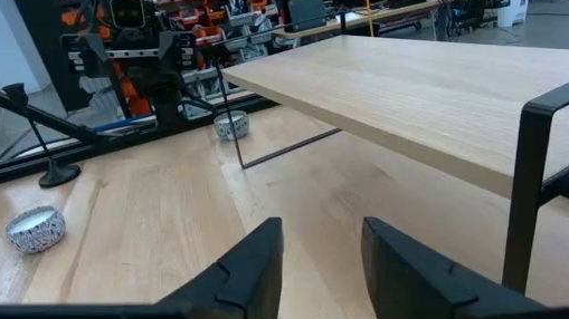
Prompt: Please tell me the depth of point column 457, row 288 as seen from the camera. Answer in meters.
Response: about 0.062 m

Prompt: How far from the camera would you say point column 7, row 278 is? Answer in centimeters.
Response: about 39.9 cm

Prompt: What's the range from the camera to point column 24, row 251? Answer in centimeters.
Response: about 42.6 cm

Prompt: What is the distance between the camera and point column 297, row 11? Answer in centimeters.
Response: about 235.4 cm

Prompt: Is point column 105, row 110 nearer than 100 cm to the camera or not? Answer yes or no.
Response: no

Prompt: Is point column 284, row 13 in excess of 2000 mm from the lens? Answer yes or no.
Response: yes

